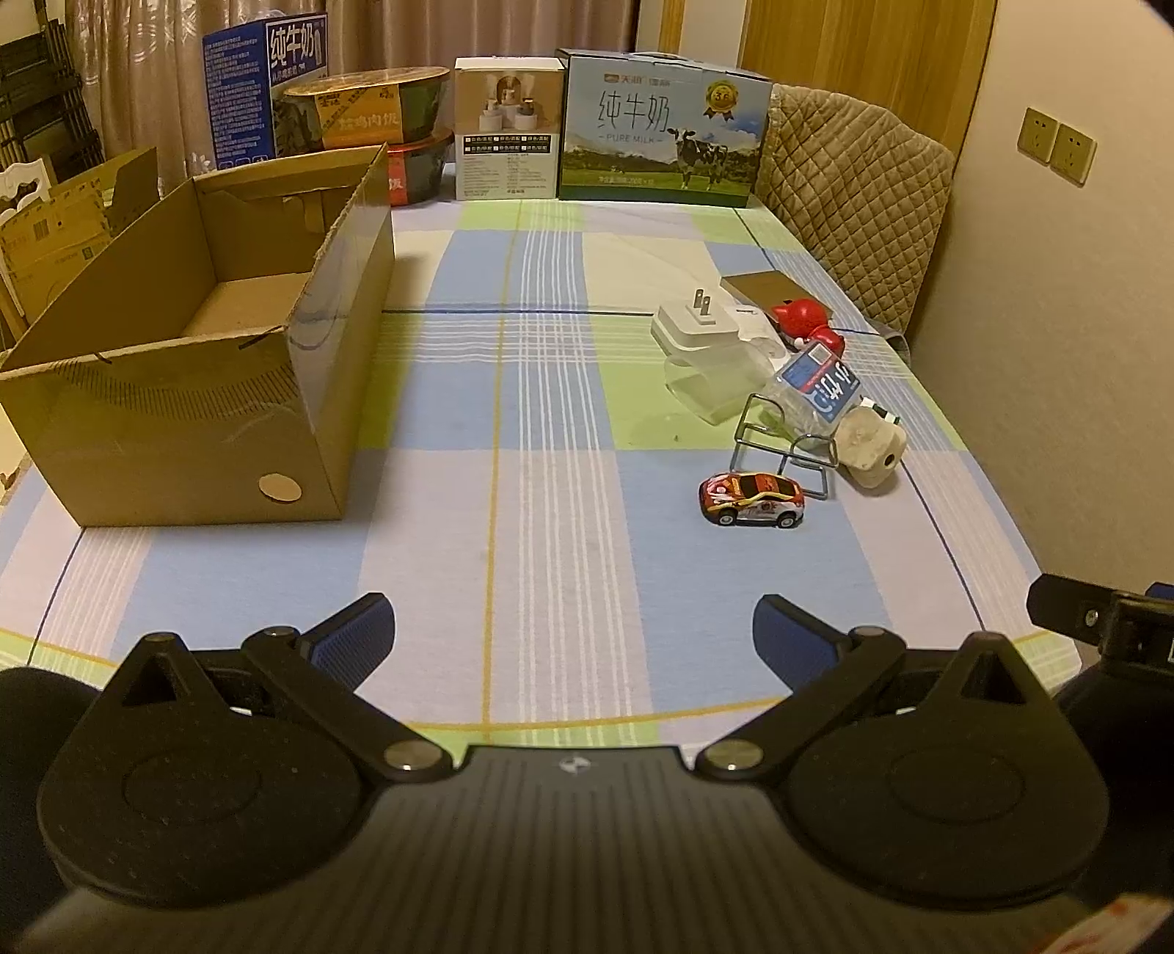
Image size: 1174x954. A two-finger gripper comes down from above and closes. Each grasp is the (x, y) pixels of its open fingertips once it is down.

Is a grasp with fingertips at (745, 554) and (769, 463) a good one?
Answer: Yes

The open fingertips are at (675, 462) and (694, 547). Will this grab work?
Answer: No

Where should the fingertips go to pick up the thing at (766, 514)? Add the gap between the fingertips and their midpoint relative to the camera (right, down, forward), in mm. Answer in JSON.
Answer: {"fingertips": [[685, 500], [812, 516]], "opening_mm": 81, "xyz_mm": [104, 26, 314]}

